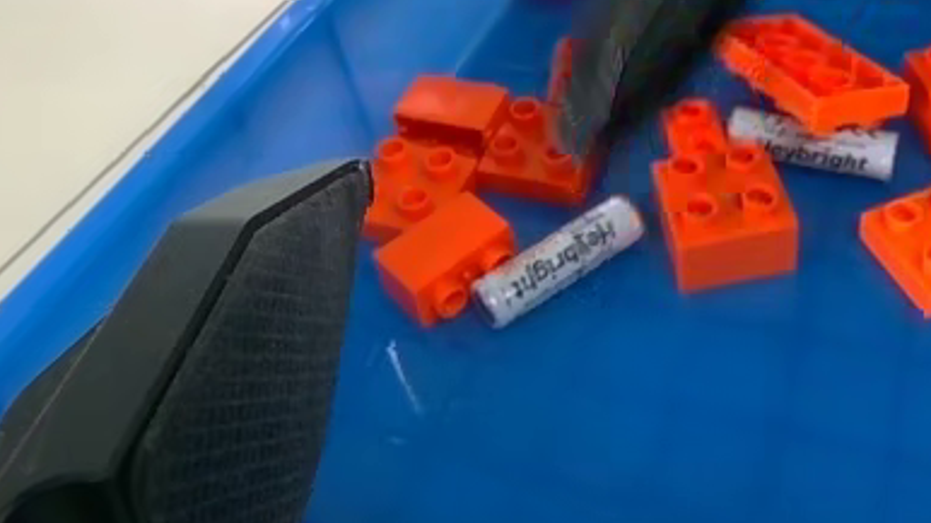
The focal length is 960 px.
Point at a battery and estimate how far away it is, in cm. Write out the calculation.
Position in the image: (558, 261)
Edge pixels: (484, 307), (637, 210)
Span in pixels = √((637 - 484)² + (307 - 210)²) = 181 px
Actual span ≈ 4.5 cm
Depth = focal length × actual span / span in pixels = 960 × 4.5 / 181 = 23.9 cm
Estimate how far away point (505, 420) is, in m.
0.217
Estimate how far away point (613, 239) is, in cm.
23.9
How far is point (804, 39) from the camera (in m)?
0.279
